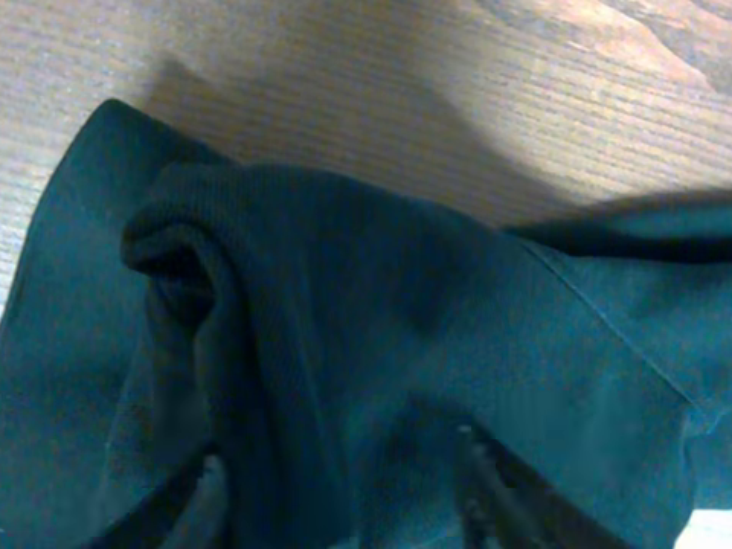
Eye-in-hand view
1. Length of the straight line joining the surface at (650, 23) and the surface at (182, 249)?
Around 17.7 cm, point to point.
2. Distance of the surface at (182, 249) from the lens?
It's 10.3 cm away.
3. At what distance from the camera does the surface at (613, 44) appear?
Around 17.4 cm.
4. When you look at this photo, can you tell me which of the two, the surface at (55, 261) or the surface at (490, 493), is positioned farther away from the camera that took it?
The surface at (55, 261) is the more distant one.
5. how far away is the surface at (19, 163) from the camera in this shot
14.6 cm, roughly.
